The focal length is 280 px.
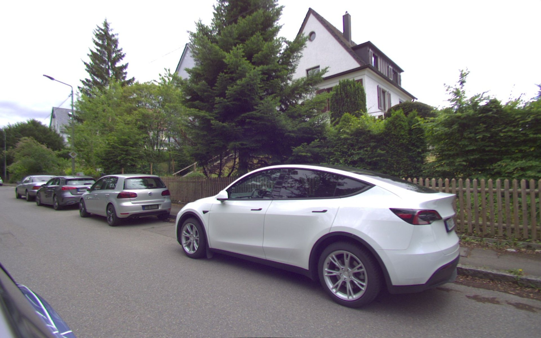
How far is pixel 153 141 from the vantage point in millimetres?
19923

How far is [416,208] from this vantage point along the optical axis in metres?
2.82

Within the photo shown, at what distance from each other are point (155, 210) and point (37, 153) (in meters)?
37.5

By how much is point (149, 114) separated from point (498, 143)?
58.1ft

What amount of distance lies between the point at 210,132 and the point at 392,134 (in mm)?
5474

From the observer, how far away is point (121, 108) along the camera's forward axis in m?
21.7

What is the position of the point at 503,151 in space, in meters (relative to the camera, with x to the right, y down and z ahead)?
(5.40, -0.37, 6.41)

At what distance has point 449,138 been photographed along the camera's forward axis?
23.4 feet

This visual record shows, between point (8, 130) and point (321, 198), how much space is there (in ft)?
189

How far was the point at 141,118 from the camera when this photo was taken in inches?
749

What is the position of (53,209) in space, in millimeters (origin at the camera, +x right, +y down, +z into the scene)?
(-8933, 1680, 11806)

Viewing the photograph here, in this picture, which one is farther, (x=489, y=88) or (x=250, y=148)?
(x=250, y=148)

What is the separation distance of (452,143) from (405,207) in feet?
15.8

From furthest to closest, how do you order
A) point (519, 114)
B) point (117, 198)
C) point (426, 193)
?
point (117, 198) > point (519, 114) > point (426, 193)

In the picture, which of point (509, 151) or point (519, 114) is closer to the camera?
point (519, 114)

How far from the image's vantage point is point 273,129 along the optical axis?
28.5 feet

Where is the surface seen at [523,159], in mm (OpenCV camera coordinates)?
(5447, -189, 5963)

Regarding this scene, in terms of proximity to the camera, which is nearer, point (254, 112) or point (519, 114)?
point (519, 114)

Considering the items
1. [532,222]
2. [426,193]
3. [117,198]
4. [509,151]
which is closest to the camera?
[426,193]

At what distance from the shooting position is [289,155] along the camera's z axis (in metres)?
10.6

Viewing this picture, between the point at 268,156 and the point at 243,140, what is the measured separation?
3.19ft

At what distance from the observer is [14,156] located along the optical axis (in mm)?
40248

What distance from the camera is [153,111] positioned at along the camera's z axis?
21178mm
